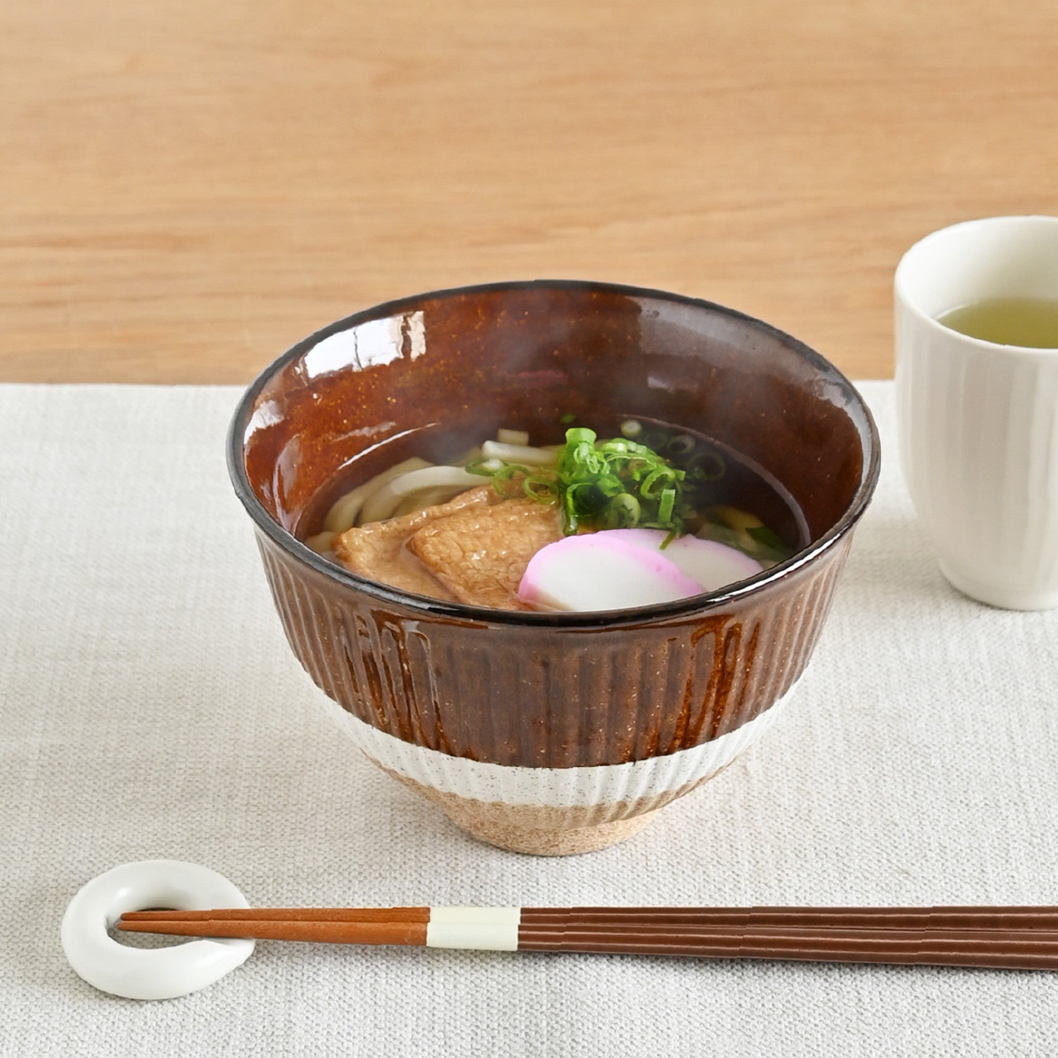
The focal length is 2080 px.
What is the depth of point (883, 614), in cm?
60.9
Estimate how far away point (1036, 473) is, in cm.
58.9
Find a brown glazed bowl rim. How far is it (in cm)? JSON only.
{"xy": [545, 618], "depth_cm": 44.1}
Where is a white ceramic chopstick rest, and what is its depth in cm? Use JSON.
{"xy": [149, 962], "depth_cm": 48.1}
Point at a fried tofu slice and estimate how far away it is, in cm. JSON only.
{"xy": [391, 549], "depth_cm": 54.2}
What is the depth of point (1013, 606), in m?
0.612
